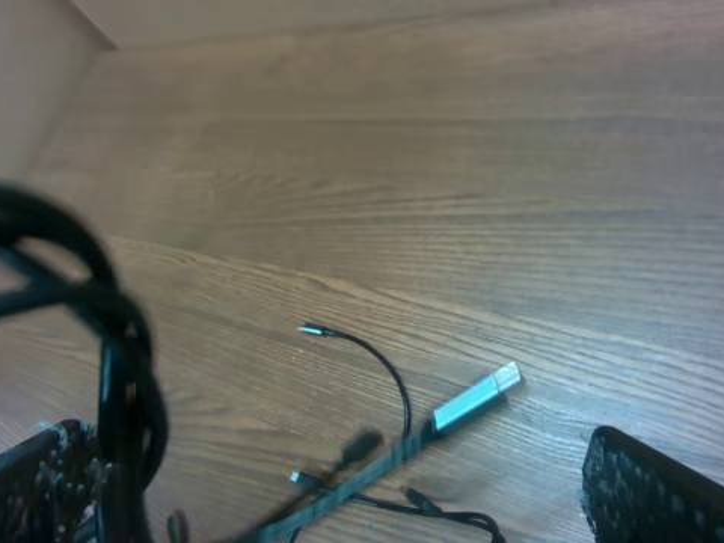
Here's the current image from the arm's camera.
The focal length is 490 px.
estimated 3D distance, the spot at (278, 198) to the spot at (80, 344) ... 34 cm.
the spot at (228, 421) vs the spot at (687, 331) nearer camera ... The spot at (687, 331).
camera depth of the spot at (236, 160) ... 67 cm.
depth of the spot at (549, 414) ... 40 cm.
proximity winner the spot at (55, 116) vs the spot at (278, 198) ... The spot at (278, 198).
